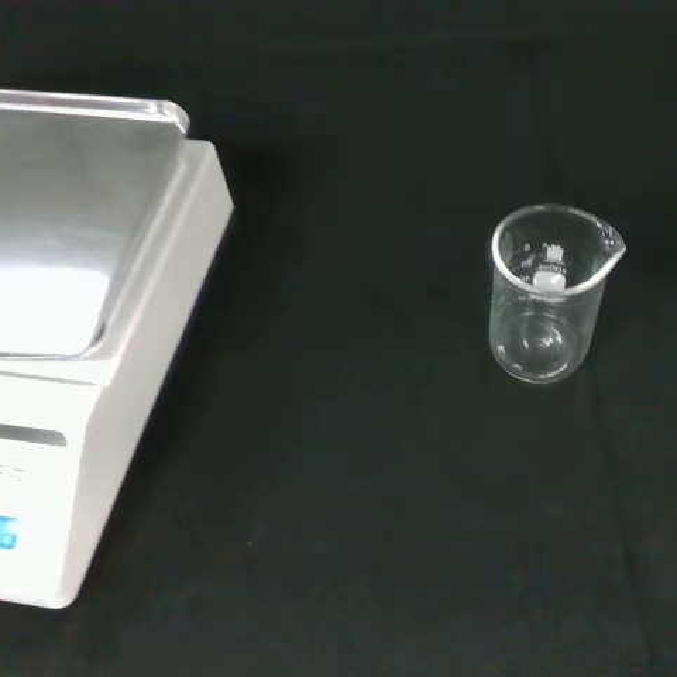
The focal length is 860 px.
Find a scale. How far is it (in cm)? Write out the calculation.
Location: (85, 208)
Endpoints: (87, 98), (87, 570)
Apparent span = 570 - 98 = 472 px
Real span ≈ 23.3 cm
Distance = focal length × real span / apparent span = 860 × 23.3 / 472 = 42.5 cm
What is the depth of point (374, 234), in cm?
48.3
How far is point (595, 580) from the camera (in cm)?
36.7
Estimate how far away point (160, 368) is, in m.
0.420
